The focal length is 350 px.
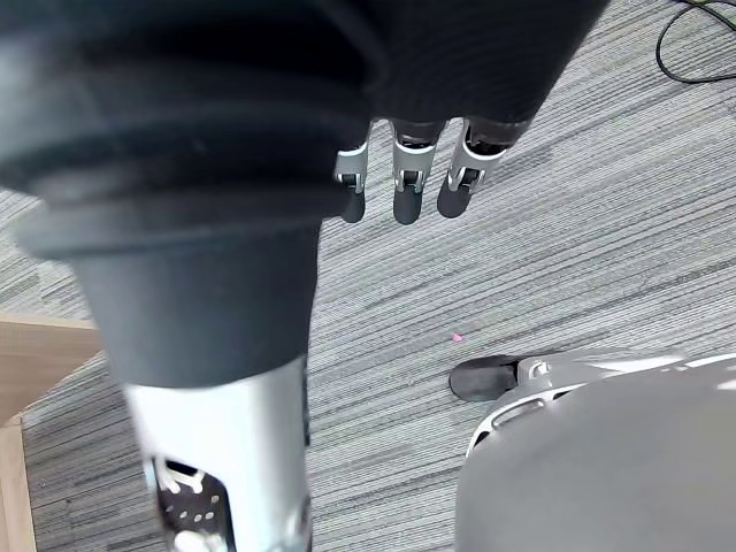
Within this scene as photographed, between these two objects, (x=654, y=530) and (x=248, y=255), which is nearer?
(x=248, y=255)

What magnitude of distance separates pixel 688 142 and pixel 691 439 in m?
0.611

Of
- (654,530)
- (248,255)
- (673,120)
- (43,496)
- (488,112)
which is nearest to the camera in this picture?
(248,255)

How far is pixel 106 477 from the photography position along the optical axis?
762 mm

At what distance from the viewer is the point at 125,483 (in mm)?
746

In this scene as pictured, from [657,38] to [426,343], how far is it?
0.631 m

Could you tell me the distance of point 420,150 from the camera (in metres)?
0.154

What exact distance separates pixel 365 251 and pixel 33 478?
0.993 metres

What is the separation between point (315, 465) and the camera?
2.056 ft

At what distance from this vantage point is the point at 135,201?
0.039 metres

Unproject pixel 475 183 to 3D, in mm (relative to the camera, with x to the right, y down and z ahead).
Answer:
(54, -50, 161)

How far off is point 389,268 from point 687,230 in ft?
1.487

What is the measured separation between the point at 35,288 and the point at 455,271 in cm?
110.0

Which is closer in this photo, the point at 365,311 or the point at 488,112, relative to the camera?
the point at 488,112

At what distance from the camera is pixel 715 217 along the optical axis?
49.7 cm

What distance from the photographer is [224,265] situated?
1.69 inches

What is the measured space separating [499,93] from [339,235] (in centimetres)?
60.5

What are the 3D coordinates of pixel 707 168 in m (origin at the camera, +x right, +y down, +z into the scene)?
(0.525, -0.185, 0.507)

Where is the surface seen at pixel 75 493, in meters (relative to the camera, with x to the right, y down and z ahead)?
(-0.655, 0.469, 0.783)

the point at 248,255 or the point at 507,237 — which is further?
the point at 507,237

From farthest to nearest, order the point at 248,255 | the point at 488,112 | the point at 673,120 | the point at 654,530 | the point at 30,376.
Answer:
1. the point at 30,376
2. the point at 673,120
3. the point at 654,530
4. the point at 488,112
5. the point at 248,255

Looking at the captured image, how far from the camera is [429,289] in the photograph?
1.985 feet

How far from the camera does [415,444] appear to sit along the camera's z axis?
0.582m
